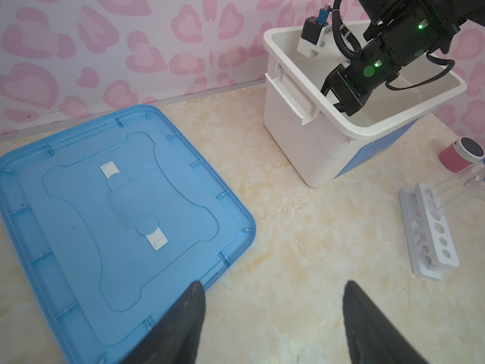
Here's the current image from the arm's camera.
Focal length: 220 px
Input: As the camera sees it, are both 'the gripper isn't left of the blue lid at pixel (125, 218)' and 'the blue lid isn't right of the gripper' true?
Output: Yes
Input: Would the blue lid appear on the left or right if this photo were shown mirrored?
Output: Right
